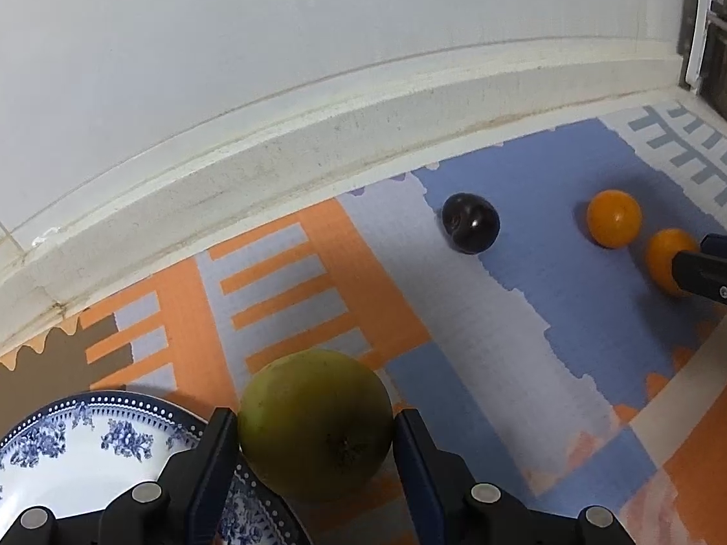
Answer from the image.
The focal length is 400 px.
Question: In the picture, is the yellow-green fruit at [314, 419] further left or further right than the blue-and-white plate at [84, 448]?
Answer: right

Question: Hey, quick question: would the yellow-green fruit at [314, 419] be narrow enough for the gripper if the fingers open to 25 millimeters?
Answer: no

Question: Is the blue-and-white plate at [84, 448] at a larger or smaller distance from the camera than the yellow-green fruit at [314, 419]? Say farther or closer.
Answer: farther

